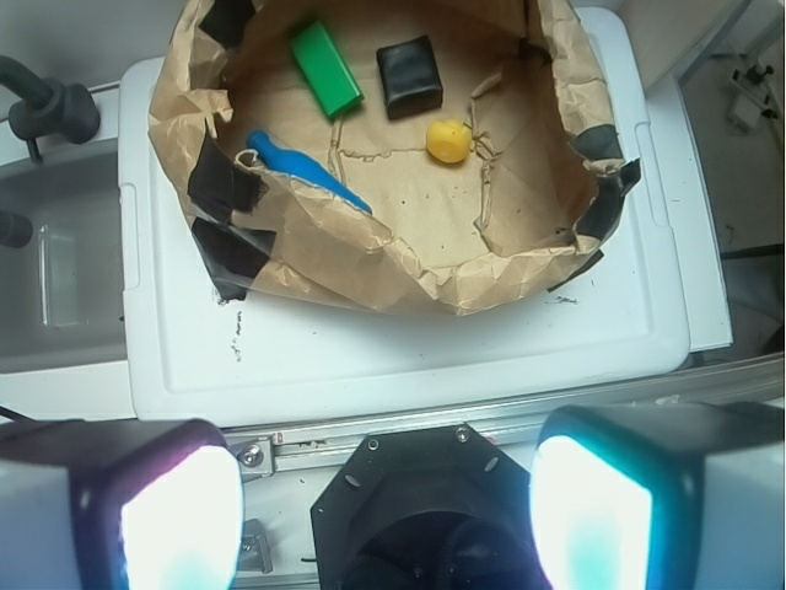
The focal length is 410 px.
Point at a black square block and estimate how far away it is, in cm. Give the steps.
Location: (408, 76)
Edge pixels: (400, 43), (418, 115)
Size in the image = sqrt((418 - 400)^2 + (115 - 43)^2) = 74 px
Real size ≈ 5.1 cm
Distance = focal length * real size / size in the image = 410 * 5.1 / 74 = 28.3 cm
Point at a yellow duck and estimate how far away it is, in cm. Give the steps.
Location: (448, 140)
Edge pixels: (426, 141), (472, 141)
Size in the image = 472 - 426 = 46 px
Real size ≈ 3.1 cm
Distance = focal length * real size / size in the image = 410 * 3.1 / 46 = 27.6 cm
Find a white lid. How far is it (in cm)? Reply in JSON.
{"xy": [370, 357], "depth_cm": 28.8}
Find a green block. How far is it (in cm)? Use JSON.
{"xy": [326, 68], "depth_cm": 28.5}
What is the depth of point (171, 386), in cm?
29.2
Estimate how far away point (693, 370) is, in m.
0.279
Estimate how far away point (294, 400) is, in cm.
28.6
